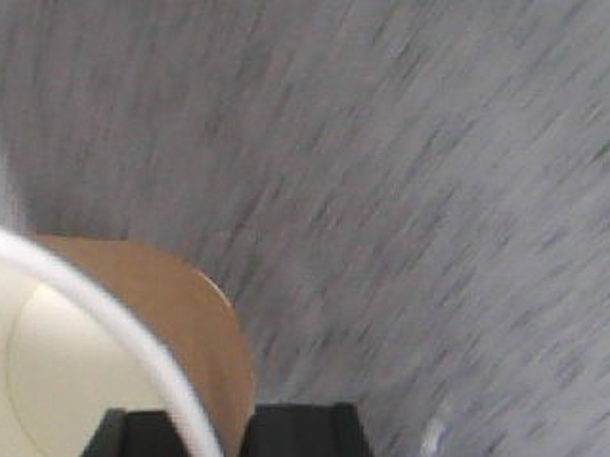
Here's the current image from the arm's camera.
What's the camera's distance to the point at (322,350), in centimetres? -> ~25.7 cm
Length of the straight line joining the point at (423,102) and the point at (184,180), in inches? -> ~2.8 in
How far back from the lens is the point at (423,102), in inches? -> ~9.9 in
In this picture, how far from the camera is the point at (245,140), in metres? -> ~0.263 m
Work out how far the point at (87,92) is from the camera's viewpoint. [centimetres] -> ~27.6 cm
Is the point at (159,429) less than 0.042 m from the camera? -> no
